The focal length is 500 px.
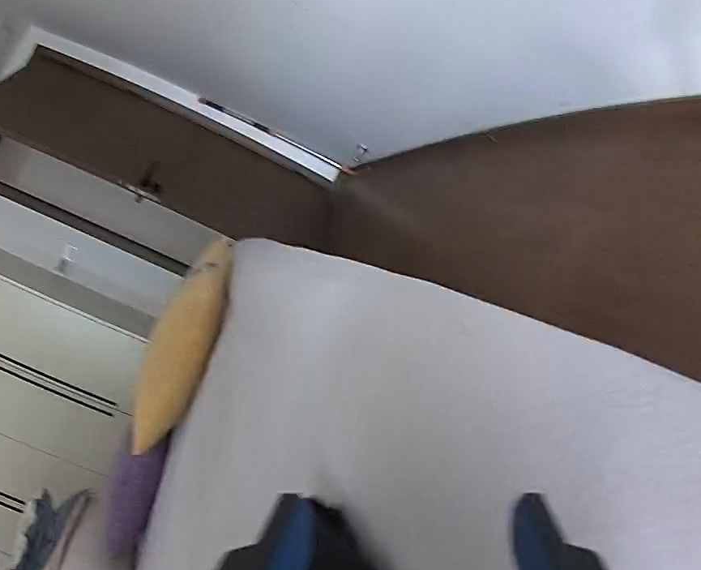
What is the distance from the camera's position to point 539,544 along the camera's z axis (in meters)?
0.08

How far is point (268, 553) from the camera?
0.272 feet

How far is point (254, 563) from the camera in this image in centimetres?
8.0

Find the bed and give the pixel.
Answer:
(488, 380)

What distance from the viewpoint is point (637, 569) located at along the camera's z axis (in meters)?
0.14
